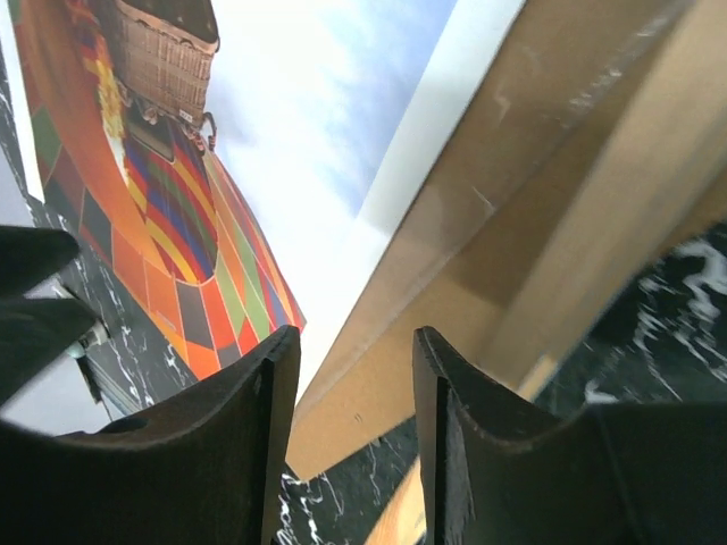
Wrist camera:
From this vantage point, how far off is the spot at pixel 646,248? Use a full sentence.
The spot at pixel 646,248 has a depth from the camera of 11.2 cm.
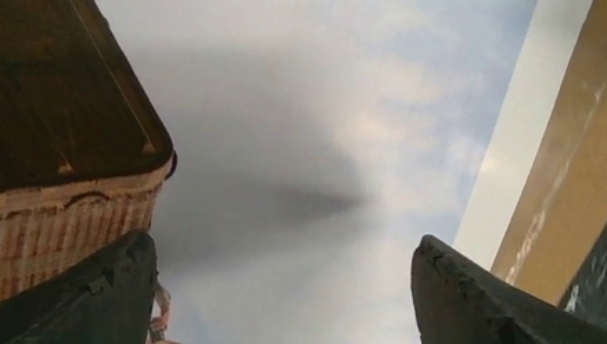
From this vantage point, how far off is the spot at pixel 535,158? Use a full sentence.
The spot at pixel 535,158 has a depth from the camera of 17.7 cm.
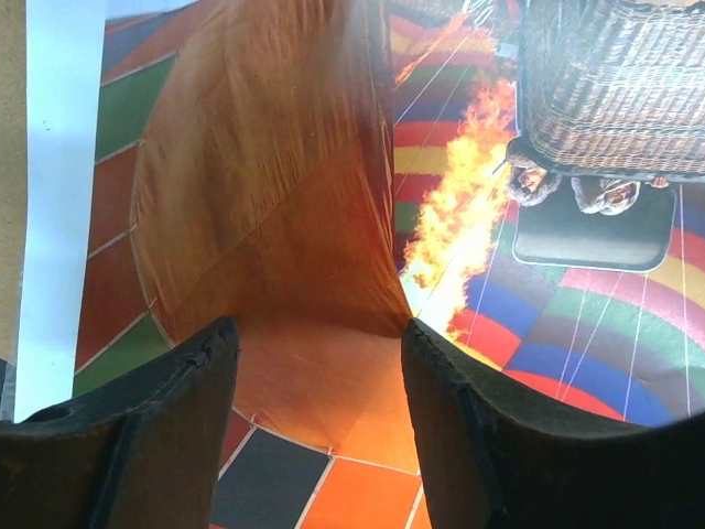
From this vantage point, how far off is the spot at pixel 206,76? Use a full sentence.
The spot at pixel 206,76 has a depth from the camera of 11.4 cm.
